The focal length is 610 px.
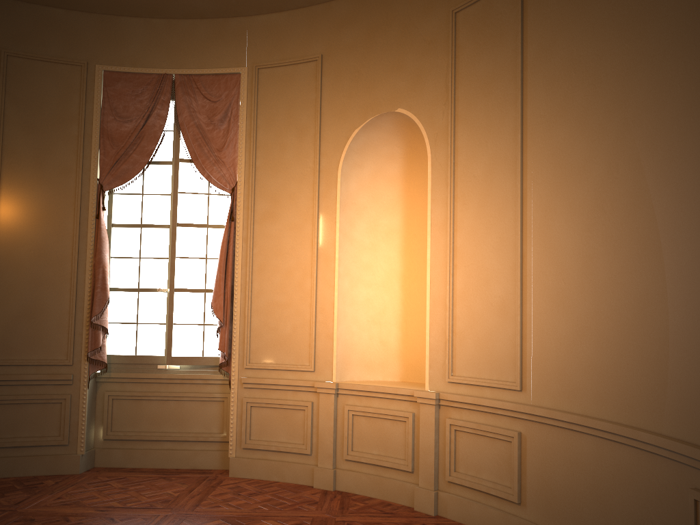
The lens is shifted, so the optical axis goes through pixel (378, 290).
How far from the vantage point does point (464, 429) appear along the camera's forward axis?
4.28 metres

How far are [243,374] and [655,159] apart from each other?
12.7ft

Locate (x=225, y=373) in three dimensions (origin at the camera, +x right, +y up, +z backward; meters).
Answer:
(-1.44, -0.79, -5.75)

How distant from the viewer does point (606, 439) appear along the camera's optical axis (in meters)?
3.20

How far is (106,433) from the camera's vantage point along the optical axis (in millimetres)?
5725

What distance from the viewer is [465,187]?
14.5ft

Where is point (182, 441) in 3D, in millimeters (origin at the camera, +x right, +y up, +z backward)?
(-1853, -1433, -5735)

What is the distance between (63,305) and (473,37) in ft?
13.8

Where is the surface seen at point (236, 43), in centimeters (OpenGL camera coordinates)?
(-133, 233, -571)

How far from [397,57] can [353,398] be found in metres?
2.85

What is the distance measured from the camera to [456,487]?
434cm

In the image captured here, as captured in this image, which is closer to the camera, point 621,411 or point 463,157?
point 621,411

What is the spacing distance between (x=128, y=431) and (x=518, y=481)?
12.4 ft

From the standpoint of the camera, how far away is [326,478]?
505cm

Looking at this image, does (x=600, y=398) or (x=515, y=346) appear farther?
(x=515, y=346)

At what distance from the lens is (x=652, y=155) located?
2.92 meters

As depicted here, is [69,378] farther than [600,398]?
Yes

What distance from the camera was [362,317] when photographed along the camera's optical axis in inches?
211

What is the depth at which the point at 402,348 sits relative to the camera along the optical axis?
5.33m

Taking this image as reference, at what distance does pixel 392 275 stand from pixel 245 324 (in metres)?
1.40

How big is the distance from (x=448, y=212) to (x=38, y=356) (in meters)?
3.85

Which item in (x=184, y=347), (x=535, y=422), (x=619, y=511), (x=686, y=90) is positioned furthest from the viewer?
(x=184, y=347)

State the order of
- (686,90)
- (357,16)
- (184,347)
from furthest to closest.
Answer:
(184,347)
(357,16)
(686,90)
